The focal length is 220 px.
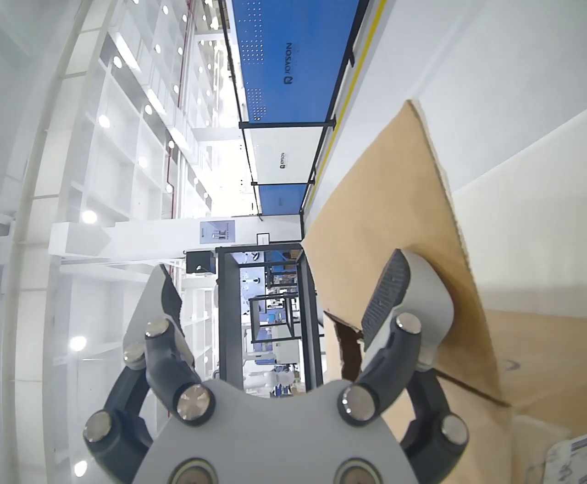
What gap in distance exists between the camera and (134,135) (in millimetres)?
4327

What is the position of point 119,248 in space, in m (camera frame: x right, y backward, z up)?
(-2.764, -3.527, -0.147)

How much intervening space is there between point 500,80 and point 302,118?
223.9cm

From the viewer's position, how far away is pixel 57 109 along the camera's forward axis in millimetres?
2709

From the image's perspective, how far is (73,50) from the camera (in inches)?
111.46

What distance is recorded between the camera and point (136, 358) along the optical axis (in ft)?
0.237

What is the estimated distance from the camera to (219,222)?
3.700m

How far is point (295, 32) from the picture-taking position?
175.7cm

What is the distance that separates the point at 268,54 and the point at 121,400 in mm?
2538

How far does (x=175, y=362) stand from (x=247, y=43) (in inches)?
98.10

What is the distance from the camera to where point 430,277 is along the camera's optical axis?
0.268ft

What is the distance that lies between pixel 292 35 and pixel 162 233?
3.245 m

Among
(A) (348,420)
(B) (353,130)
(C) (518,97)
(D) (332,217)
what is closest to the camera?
(A) (348,420)

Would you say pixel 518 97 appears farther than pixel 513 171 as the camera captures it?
Yes

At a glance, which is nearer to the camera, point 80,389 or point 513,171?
point 513,171

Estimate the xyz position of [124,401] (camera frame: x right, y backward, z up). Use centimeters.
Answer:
(-5.1, -6.5, -5.0)

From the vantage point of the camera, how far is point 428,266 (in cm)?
8.7

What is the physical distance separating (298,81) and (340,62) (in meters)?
0.444

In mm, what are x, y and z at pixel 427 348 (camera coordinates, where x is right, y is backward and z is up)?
(48, -75, -38)

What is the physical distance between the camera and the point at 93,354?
3.548 meters

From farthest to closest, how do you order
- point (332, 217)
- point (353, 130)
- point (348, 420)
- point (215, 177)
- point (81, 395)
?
point (215, 177)
point (81, 395)
point (353, 130)
point (332, 217)
point (348, 420)

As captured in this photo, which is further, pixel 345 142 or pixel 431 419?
pixel 345 142

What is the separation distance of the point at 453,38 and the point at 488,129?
51.3 centimetres
